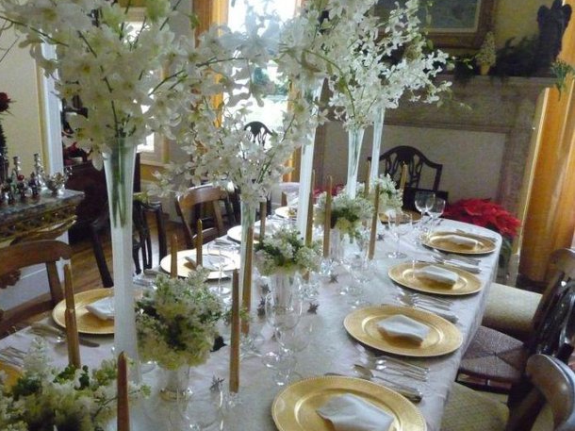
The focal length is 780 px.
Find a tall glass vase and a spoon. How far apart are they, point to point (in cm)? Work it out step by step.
Tall glass vase: pixel (123, 243), depth ≈ 158.5 cm
Spoon: pixel (392, 384), depth ≈ 179.7 cm
Offset across the image ≈ 67.6 cm
Depth offset = 179.7 - 158.5 = 21.2 cm
Total distance = √(offset across the image² + depth offset²) = √(67.6² + 21.2²) = 70.8 cm
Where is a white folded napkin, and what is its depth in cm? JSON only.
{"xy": [355, 415], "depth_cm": 163.2}
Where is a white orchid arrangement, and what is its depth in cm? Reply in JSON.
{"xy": [229, 133], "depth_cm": 194.5}
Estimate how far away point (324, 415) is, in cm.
164.3
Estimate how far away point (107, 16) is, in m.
1.41
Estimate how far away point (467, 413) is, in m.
2.19
